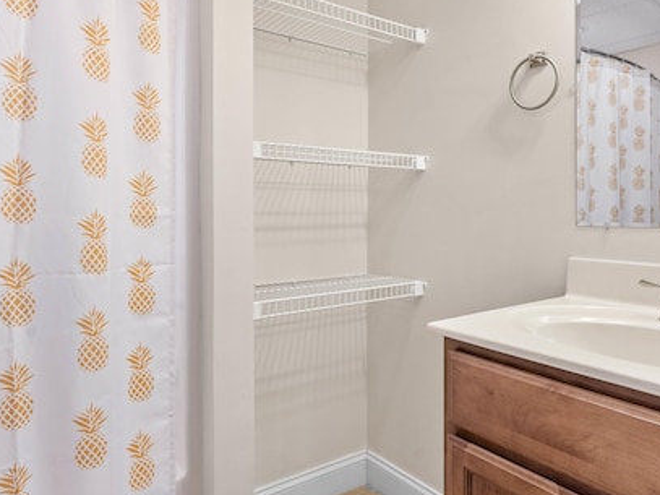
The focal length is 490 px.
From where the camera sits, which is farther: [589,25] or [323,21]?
[323,21]

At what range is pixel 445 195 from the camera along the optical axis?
177cm

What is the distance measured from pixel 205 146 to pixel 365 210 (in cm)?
92

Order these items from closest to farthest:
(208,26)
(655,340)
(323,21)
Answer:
1. (655,340)
2. (208,26)
3. (323,21)

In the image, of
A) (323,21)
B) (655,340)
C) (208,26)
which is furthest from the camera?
(323,21)

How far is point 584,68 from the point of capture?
137 cm

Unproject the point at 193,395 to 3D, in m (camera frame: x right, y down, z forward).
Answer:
(-0.39, 0.42, 1.36)

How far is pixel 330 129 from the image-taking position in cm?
196

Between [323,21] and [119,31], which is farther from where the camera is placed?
[323,21]

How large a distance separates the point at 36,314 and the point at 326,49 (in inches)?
56.2

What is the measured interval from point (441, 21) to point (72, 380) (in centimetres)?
163

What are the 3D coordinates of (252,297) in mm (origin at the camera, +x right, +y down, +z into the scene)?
(-223, 143, 1382)

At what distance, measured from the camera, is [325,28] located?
186 centimetres

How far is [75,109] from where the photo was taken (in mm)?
1078

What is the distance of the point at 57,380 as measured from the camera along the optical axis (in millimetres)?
1086

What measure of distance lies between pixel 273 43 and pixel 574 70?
1.02 m

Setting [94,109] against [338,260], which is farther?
[338,260]

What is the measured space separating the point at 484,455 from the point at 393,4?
1.68 metres

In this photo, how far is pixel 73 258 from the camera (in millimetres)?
1088

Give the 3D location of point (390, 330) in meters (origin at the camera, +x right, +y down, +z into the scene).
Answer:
(0.25, 0.34, 2.02)

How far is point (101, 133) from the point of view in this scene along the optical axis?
111cm

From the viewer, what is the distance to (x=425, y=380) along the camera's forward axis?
6.07 feet

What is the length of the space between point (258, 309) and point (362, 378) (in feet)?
2.87
